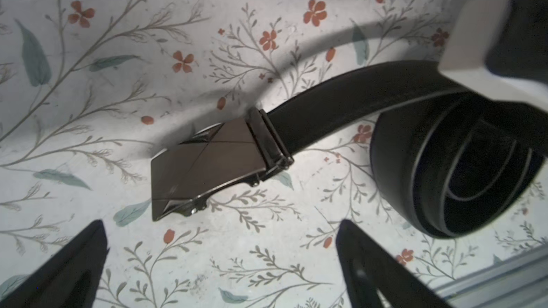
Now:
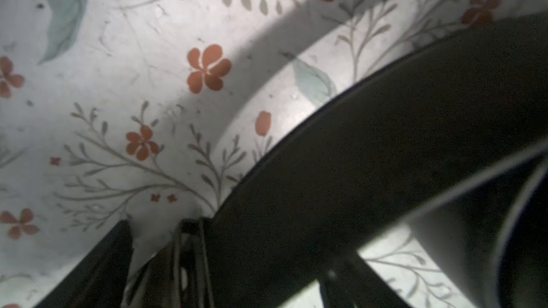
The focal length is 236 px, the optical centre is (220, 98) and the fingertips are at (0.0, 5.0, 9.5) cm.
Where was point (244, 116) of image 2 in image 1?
[323, 46]
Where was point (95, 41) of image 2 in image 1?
out of view
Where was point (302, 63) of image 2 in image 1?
[358, 29]
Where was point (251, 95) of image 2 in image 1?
[330, 36]
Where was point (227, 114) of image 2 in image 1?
[315, 41]
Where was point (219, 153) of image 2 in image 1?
[303, 63]
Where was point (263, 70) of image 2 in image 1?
[340, 24]
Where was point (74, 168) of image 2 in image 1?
[228, 40]
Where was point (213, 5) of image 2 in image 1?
out of view
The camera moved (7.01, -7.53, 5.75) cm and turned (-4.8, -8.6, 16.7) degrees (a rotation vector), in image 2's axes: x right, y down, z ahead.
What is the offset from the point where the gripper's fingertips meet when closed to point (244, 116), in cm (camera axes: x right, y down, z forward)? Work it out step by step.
Same point in image 1: (323, 46)
Lens distortion: small
Without the rotation = (323, 46) rotated by (4.8, 8.6, -16.7) degrees = (347, -16)
Parallax in y = -16 - 116 = -132 px
Pixels from centre = -16 - 98 = -114 px
Depth = (focal length * move down - pixels from centre * move ahead) / parallax = (236 * (-7.53) - (-114) * 5.75) / (-132) = (-1777.08 - (-655.5)) / (-132) = -1121.58 / (-132) = 8.5 cm
Right of the camera = (x - centre x) * depth / focal length = (244 - 220) * 8.5 / 236 = 0.9 cm
Down from the camera = (y - centre y) * depth / focal length = (116 - 98) * 8.5 / 236 = 0.6 cm
From the fingertips = (right, down, depth) - fingertips = (0.9, 0.6, 8.5) - (0.0, 5.0, 9.5) = (0.9, -4.4, -1.0) cm
Is that point where the fingertips would close? no
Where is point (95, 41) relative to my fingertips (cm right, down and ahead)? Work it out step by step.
Same point in image 1: out of view, so can't triangulate
Estimated depth ≈ 7.9 cm
Right of the camera = (x - centre x) * depth / focal length = (95 - 220) * 7.9 / 236 = -4.2 cm
Down from the camera = (y - centre y) * depth / focal length = (41 - 98) * 7.9 / 236 = -1.9 cm
From the fingertips = (right, down, depth) - fingertips = (-4.2, -1.9, 7.9) - (0.0, 5.0, 9.5) = (-4.2, -6.9, -1.6) cm
Is that point where the fingertips would close? no
